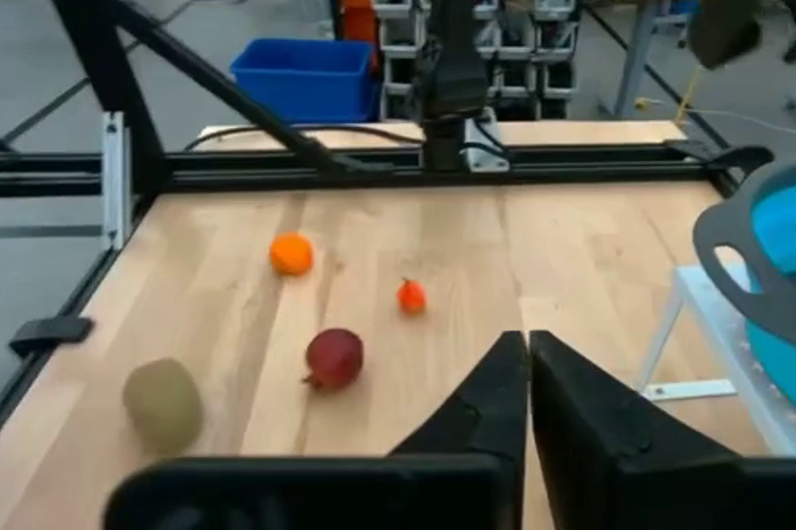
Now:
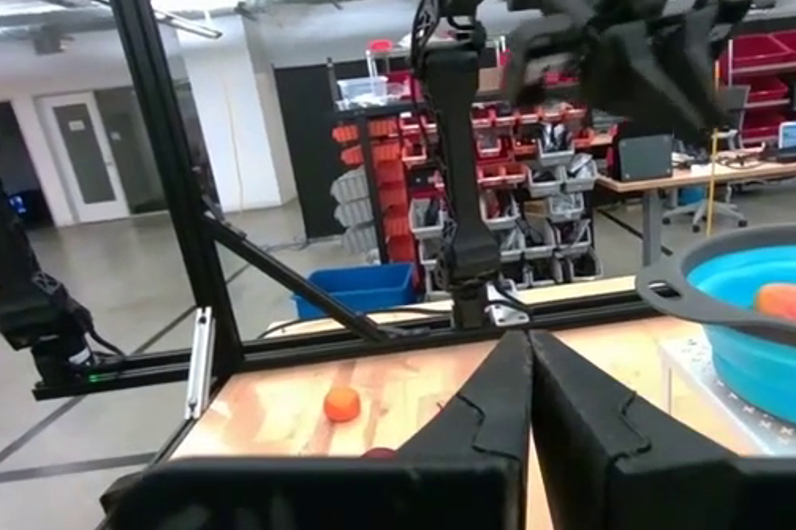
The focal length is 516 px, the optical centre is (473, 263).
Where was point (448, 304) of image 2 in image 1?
[417, 133]
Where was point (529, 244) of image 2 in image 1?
[505, 42]
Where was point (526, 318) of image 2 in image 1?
[505, 166]
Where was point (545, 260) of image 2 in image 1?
[519, 63]
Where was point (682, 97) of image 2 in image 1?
out of view
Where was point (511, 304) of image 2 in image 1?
[491, 148]
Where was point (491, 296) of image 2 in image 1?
[469, 137]
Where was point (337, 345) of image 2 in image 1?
[285, 173]
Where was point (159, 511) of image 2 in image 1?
on the gripper
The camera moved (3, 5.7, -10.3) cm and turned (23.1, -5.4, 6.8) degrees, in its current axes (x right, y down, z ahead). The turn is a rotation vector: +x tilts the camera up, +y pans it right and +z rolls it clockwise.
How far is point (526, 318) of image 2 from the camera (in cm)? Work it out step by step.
Match in image 1: (505, 166)
Lens distortion: small
Corrected for the turn = (505, 166) rotated by (-23.1, 5.4, -6.8) degrees = (556, 370)
Shift in y = 370 − 318 = 52 px
Pixels from centre = 370 − 263 = 107 px
Depth = (focal length × move down − pixels from centre × move ahead) ÷ shift = (516 × 5.7 − 107 × (-10.3)) ÷ 52 = (2941.2 − (-1102.1)) ÷ 52 = 4043.3 ÷ 52 = 77.8 cm
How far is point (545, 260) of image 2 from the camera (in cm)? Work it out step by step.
Match in image 1: (519, 63)
Lens distortion: small
Corrected for the turn = (519, 63) rotated by (-23.1, 5.4, -6.8) degrees = (553, 272)
Shift in y = 272 − 260 = 12 px
Pixels from centre = 272 − 263 = 9 px
Depth = (focal length × move down − pixels from centre × move ahead) ÷ shift = (516 × 5.7 − 9 × (-10.3)) ÷ 12 = (2941.2 − (-92.7)) ÷ 12 = 3033.9 ÷ 12 = 252.8 cm
